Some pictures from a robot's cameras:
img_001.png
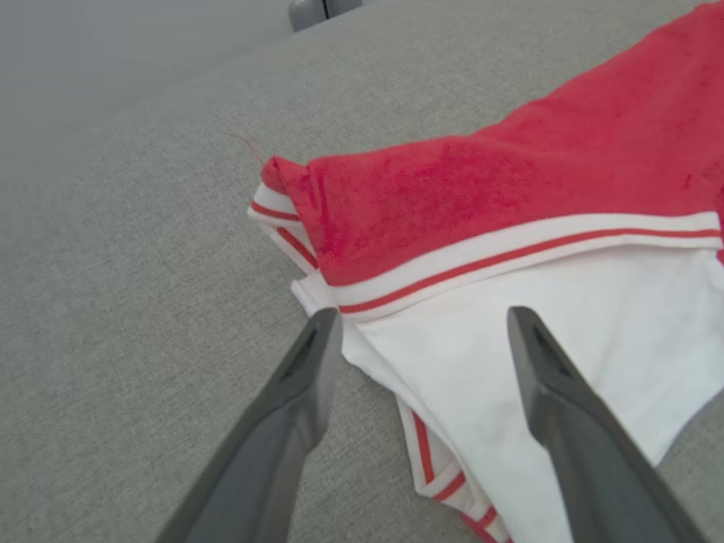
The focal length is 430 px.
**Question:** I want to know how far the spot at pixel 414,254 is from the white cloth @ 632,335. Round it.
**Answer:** Best guess: 4 inches.

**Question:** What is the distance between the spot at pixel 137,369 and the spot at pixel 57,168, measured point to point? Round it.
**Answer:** Around 7 inches.

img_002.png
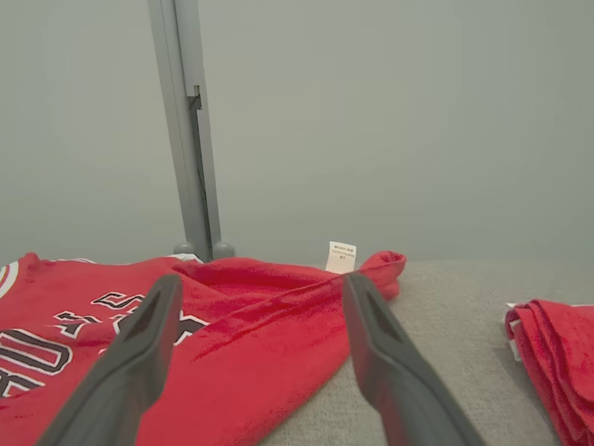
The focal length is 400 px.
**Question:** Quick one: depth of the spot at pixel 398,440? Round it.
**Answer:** The camera is 3 inches from the spot at pixel 398,440.

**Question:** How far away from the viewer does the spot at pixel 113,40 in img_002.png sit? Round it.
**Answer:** Depth: 23 inches.

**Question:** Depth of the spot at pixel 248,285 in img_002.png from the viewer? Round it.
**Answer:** It's roughly 13 inches from the lens.

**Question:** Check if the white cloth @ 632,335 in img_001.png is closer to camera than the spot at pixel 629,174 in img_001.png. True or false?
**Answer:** True.

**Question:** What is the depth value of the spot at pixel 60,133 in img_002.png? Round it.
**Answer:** The spot at pixel 60,133 in img_002.png sits about 24 inches away.

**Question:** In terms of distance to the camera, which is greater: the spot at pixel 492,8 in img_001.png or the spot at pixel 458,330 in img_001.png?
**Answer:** Farther: the spot at pixel 492,8 in img_001.png

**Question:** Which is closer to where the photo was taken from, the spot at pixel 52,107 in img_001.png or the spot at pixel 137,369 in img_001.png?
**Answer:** That's the spot at pixel 137,369 in img_001.png.

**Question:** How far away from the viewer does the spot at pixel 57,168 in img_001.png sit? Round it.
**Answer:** 11 inches, roughly.

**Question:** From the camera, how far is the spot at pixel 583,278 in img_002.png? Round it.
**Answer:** Around 15 inches.

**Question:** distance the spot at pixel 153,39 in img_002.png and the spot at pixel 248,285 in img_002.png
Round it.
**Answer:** ~17 inches

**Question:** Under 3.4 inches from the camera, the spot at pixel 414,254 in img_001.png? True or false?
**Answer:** False.

